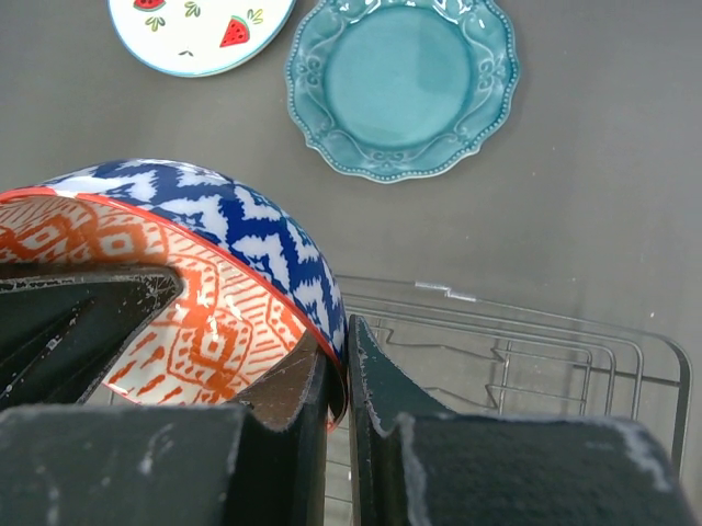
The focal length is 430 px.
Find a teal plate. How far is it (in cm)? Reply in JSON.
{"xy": [400, 84], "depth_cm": 39.3}
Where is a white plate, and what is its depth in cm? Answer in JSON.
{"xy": [179, 37], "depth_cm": 43.3}
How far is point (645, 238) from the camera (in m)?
0.358
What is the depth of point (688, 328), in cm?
34.8
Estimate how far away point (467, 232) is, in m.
0.382
